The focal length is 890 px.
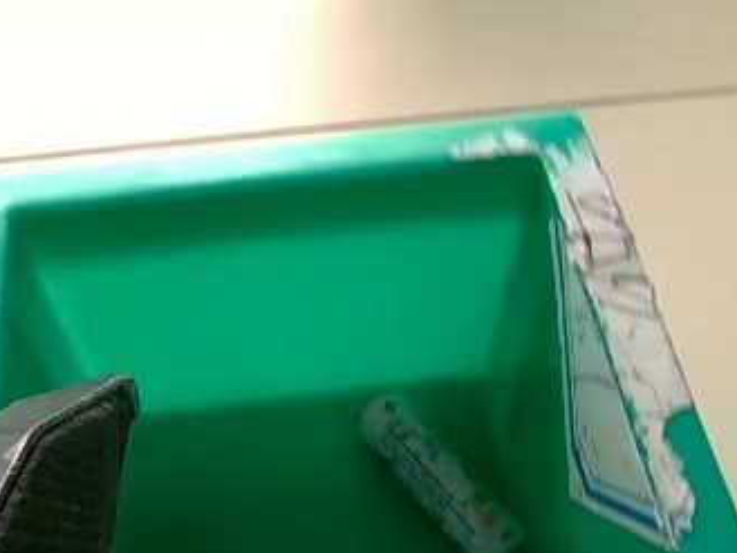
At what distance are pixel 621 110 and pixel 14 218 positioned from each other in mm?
207

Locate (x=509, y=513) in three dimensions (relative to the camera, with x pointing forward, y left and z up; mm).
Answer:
(203, -33, -55)

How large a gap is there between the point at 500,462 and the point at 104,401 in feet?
0.468

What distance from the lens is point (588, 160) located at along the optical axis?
176 millimetres

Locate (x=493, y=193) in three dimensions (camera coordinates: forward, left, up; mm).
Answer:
(183, -25, 16)

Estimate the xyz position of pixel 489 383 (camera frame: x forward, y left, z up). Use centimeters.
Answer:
(22.0, -3.0, -2.7)

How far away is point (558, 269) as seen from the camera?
16.9 cm

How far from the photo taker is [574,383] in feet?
0.540

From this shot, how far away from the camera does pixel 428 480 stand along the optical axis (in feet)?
0.666

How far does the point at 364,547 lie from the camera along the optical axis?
204 millimetres

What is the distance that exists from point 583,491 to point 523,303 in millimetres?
45

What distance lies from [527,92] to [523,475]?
0.151 metres

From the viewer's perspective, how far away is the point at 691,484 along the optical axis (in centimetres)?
13.1

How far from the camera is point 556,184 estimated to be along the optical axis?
0.172 meters

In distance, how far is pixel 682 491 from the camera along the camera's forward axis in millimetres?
130

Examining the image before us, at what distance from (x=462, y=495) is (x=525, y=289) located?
49 millimetres

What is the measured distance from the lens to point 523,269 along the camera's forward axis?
0.191m
